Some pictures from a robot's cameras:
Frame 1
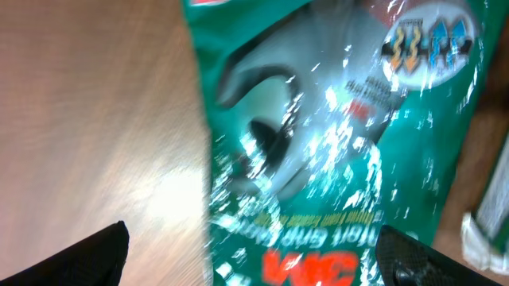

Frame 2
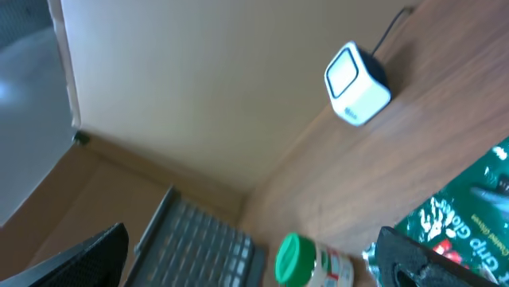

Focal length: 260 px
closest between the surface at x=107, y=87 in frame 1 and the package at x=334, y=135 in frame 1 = the package at x=334, y=135 in frame 1
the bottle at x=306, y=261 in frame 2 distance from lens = 12.0 inches
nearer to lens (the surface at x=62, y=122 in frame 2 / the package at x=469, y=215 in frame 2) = the package at x=469, y=215 in frame 2
